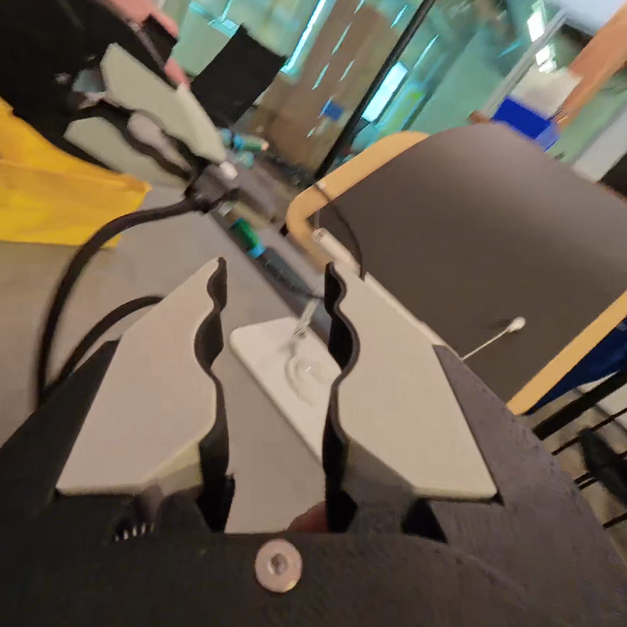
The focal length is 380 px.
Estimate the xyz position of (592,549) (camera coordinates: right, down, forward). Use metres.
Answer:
(0.039, 0.034, 0.061)

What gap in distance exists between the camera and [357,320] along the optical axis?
0.10 meters

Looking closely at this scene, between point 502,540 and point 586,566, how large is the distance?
0.01 meters

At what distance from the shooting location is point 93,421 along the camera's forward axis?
6.9 cm

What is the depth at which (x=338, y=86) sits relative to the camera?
3604 mm

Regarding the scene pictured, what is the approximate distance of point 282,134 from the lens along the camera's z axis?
13.345ft

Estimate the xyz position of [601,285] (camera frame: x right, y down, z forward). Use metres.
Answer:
(0.296, -0.032, 0.437)

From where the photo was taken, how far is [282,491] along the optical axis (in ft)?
1.24

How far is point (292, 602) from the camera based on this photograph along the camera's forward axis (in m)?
0.05

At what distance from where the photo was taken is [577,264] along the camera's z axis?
0.45 m

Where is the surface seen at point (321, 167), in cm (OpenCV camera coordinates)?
(2.1, -76.9, 200.0)

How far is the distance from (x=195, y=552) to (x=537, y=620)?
0.04 metres

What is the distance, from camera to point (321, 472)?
0.42 m

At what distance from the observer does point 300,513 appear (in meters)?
0.37

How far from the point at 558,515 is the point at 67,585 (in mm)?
70
